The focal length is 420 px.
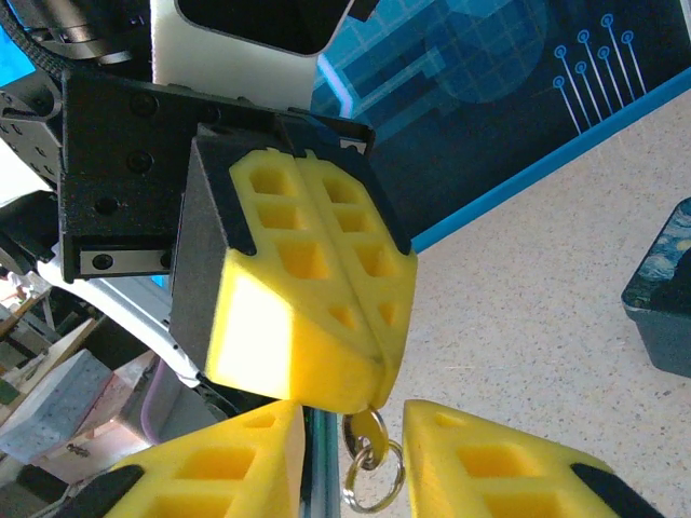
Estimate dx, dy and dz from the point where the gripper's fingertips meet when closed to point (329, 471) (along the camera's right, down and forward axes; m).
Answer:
(-0.020, 0.187, 0.355)

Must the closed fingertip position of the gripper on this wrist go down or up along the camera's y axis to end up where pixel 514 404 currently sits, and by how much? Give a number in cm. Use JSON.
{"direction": "down", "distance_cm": 9.4}

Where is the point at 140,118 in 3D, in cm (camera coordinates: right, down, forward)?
(-5.2, -3.7, 10.6)

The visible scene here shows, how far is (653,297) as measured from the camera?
296 millimetres

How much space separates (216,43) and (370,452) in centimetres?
11.2

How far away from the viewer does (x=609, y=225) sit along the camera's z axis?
0.48 m

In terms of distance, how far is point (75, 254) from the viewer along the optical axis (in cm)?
12.6

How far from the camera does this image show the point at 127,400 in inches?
27.36

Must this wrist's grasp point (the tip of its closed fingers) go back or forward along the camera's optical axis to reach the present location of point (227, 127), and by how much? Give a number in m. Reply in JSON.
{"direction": "forward", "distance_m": 0.022}

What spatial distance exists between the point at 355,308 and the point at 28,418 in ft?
2.68

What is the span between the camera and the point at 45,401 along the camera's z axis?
2.290 ft

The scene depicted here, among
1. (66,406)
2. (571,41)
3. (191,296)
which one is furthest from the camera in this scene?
(66,406)

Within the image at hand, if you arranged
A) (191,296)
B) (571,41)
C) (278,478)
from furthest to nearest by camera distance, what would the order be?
(571,41) > (191,296) > (278,478)

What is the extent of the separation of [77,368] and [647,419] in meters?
0.87

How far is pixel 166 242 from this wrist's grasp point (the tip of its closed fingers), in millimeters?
86

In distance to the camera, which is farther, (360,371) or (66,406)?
(66,406)

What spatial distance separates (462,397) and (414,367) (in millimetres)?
83

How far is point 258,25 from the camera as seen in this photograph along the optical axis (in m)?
0.11

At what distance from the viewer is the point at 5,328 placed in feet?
8.16

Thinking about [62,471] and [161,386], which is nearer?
[161,386]

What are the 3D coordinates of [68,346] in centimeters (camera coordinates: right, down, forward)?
(-126.8, 38.1, 190.6)

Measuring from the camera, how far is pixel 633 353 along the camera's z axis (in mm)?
353

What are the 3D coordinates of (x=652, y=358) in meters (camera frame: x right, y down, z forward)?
(0.240, 0.075, 0.328)

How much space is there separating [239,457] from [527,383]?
1.241ft

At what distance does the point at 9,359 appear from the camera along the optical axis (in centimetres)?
247.2

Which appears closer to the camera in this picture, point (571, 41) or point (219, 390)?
point (219, 390)

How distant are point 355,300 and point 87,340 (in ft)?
7.25
